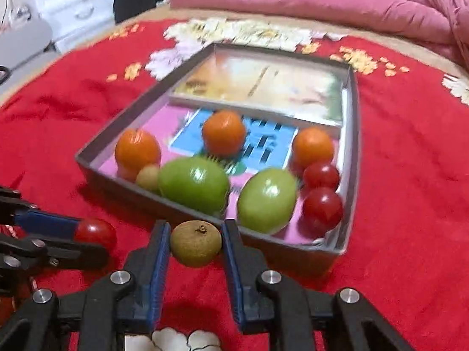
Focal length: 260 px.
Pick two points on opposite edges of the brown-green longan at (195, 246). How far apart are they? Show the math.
Actual size ≈ 2.2 cm
Edges: (195, 220), (195, 268)
Size in pixels = 268 - 220 = 48 px
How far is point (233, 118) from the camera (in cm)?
22.7
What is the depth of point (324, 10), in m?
0.552
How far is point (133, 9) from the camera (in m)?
1.473
